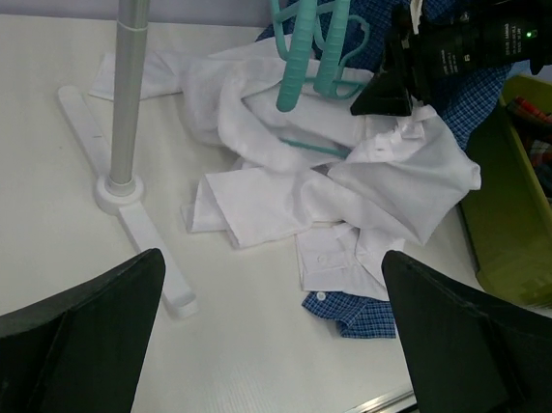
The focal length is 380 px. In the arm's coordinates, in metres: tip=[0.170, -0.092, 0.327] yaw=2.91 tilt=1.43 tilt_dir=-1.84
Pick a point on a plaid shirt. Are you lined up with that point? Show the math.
Plaid shirt: pixel (465, 99)
Going straight down, the gripper lands at: (193, 377)
Error right in the picture ≈ 0.278 m
Error up in the picture ≈ 0.313 m
Picture right, in the arm's axes = (cos(yaw), sin(yaw)) = (cos(2.91), sin(2.91)) = (-0.973, 0.230)
Picture up, in the arm's axes = (-sin(yaw), cos(yaw)) = (-0.230, -0.973)
Move = error right * picture right + error up * picture up = 0.278 * (-0.973, 0.230) + 0.313 * (-0.230, -0.973) = (-0.342, -0.241) m
New position = tip + move = (0.170, -0.092) + (-0.342, -0.241) = (-0.172, -0.333) m
Length of the move = sqrt((-0.342)^2 + (-0.241)^2) = 0.418 m
Lined up (within 0.02 m)? 0.418 >= 0.02, so no
